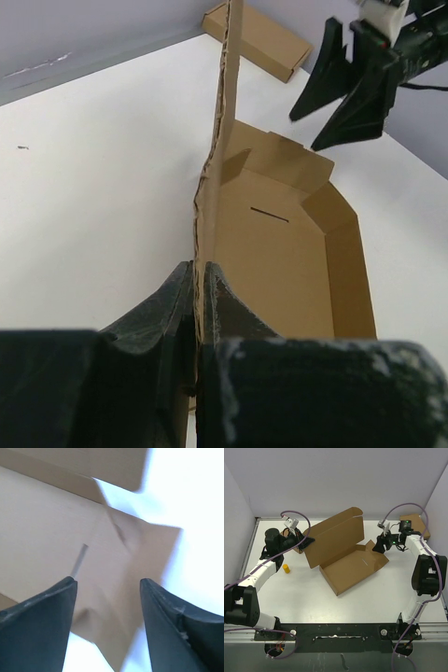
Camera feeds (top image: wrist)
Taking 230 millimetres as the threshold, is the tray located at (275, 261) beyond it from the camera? yes
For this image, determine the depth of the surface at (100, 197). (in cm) 42.9
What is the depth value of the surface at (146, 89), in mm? 566
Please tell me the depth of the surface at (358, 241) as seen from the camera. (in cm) 47.1
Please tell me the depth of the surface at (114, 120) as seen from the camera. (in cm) 50.4
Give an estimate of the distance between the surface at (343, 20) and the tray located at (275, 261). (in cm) 54.5
